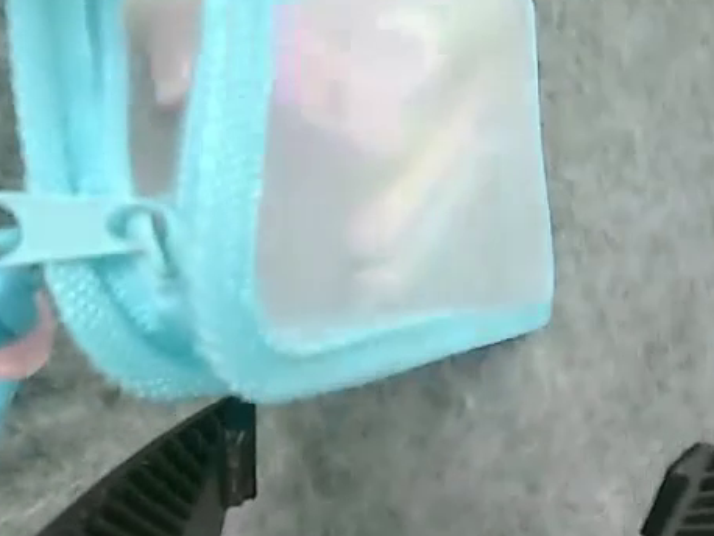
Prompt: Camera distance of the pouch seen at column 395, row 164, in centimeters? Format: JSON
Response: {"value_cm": 22.3}

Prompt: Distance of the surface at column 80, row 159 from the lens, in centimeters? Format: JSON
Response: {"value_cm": 10.1}

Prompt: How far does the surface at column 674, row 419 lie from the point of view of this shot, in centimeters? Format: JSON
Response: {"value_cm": 29.4}

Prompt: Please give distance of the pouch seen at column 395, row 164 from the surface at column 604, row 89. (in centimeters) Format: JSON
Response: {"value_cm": 13.6}

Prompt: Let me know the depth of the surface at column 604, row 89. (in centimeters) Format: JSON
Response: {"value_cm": 31.2}

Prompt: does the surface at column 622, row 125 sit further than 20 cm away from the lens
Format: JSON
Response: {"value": true}

